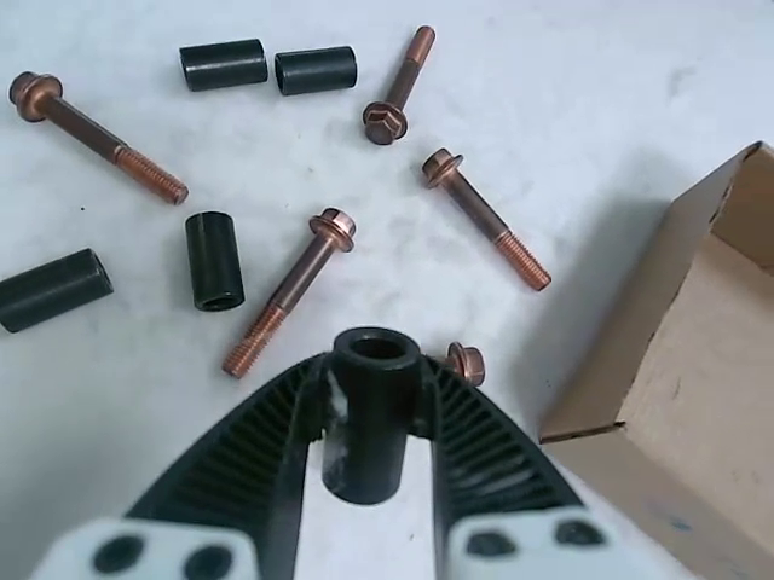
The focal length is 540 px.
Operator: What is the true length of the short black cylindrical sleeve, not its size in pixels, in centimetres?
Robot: Approx. 4.1 centimeters.
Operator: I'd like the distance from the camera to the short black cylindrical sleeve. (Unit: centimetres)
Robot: Approx. 11.9 centimeters.
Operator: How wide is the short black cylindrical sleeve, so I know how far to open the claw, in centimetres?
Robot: Approx. 1.9 centimeters.
